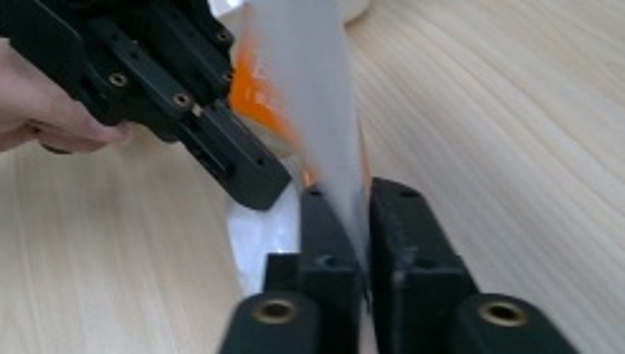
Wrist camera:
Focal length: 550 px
Can you tell how far the surface at (x=509, y=140) is from the camera in mm? Return JSON.
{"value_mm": 286}
distance camera the surface at (x=342, y=342)
(in mm) Return JSON.
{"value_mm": 75}
Need the farther of the surface at (x=535, y=342) and the surface at (x=39, y=135) from the camera. Return JSON.
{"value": "surface at (x=39, y=135)"}
Say which is nearer to the lens: the surface at (x=127, y=89) or the surface at (x=416, y=216). Return JSON.
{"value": "surface at (x=416, y=216)"}
From this vantage point, how far off is the surface at (x=606, y=84) in mm? Return JSON.
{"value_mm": 297}
Length of the straight line joining the surface at (x=416, y=216) and the surface at (x=342, y=342) in mm? Return JSON.
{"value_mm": 26}
